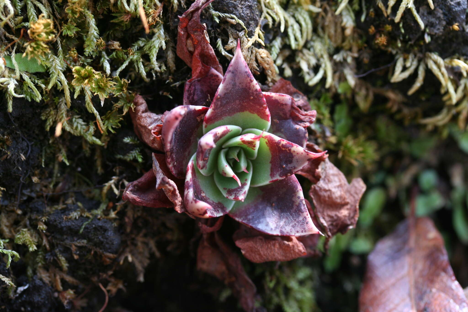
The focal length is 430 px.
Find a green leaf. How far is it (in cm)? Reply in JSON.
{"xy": [25, 63], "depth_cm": 12.2}
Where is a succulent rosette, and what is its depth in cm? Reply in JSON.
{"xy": [240, 154], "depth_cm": 12.2}
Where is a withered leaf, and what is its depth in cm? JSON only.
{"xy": [336, 199], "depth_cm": 13.9}
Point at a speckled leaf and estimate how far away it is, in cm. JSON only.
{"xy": [237, 99], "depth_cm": 11.9}
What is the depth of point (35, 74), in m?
0.124
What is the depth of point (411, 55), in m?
0.154
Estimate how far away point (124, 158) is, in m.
0.133
